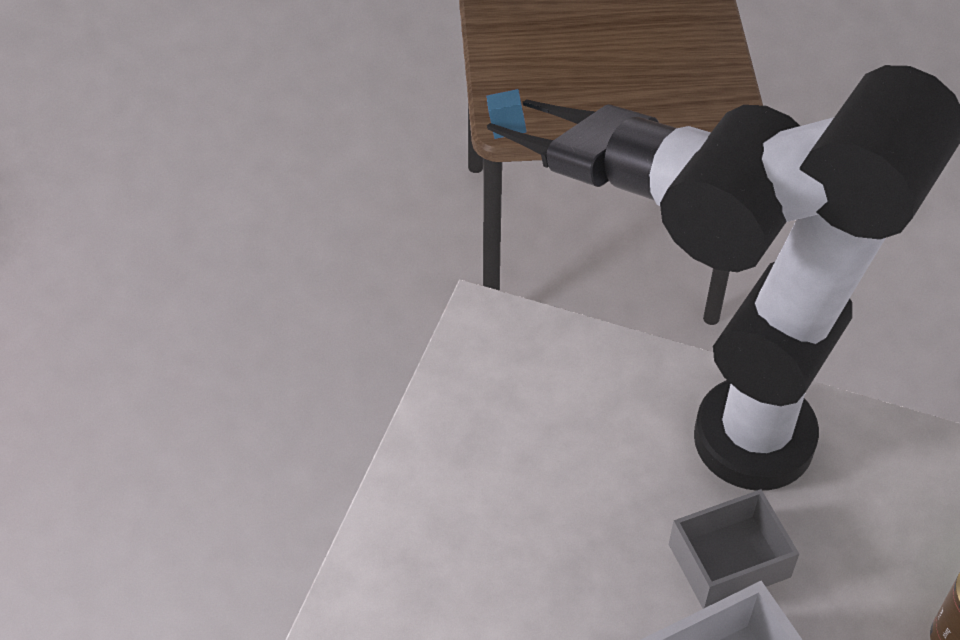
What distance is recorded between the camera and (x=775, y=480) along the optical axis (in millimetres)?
1564

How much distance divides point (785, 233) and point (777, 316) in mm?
1337

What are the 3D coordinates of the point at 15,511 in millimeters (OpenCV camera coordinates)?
(-725, 299, 2343)

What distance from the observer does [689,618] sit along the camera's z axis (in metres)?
1.411

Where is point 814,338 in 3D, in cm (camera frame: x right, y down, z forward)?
(31.4, 1.7, 140.8)

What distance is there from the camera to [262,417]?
2451mm

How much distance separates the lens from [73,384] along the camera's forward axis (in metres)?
2.490

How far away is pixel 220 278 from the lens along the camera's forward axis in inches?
103.48

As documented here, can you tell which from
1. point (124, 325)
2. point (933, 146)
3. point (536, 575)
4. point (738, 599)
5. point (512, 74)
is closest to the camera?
point (933, 146)

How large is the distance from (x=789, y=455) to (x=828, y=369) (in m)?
0.982

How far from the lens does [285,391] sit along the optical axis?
2.483 meters

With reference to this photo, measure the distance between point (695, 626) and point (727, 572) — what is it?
0.121 metres

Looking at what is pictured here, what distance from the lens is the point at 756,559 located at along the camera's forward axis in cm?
153.0

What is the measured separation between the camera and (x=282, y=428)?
8.000 feet

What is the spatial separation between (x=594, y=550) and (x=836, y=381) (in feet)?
3.540

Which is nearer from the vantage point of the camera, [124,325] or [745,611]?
[745,611]

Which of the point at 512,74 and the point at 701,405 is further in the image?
the point at 512,74
